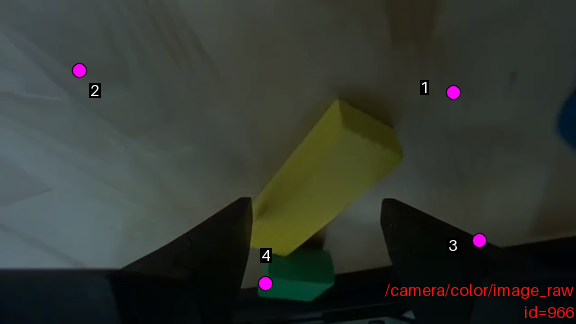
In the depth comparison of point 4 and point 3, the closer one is point 3.
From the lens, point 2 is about 7.8 centimeters away.
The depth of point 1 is 8.2 centimeters.
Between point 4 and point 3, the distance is 9.2 centimeters.
